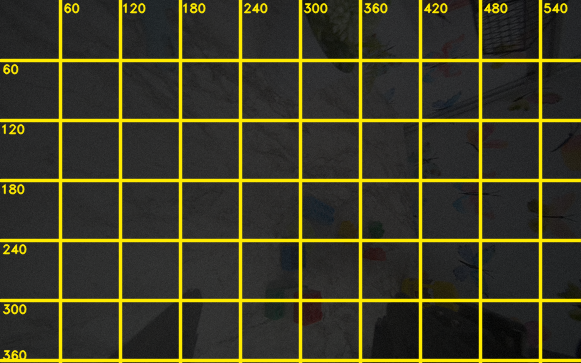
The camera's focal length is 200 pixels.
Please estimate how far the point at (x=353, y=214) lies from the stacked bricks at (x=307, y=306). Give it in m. About 0.255 m.
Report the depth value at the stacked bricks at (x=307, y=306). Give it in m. About 0.247 m.
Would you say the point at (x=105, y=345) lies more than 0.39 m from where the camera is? No.
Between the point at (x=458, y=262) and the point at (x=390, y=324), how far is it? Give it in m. About 0.787 m.
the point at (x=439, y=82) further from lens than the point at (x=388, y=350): Yes.
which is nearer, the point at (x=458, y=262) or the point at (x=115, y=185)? The point at (x=115, y=185).
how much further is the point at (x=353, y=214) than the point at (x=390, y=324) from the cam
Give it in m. About 0.371 m.
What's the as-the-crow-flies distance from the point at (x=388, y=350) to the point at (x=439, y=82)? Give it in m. About 0.811 m.
